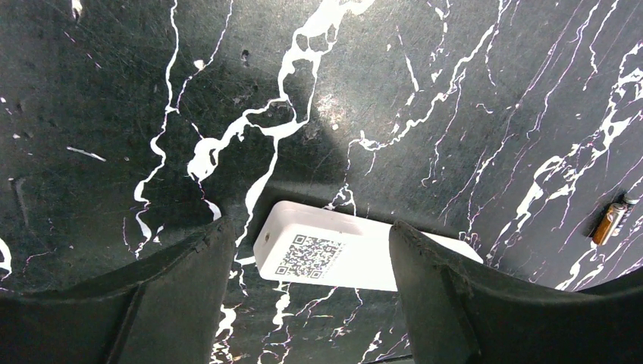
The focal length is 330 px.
- Which is at a greater distance from the camera, point (x=403, y=268) or point (x=371, y=121)?
= point (x=371, y=121)
- How long would a straight line from point (x=320, y=191) to point (x=338, y=61) be (centimetres)?
= 6.2
- Which one is farther, camera-wise: point (x=426, y=204) or point (x=320, y=191)?
= point (x=426, y=204)
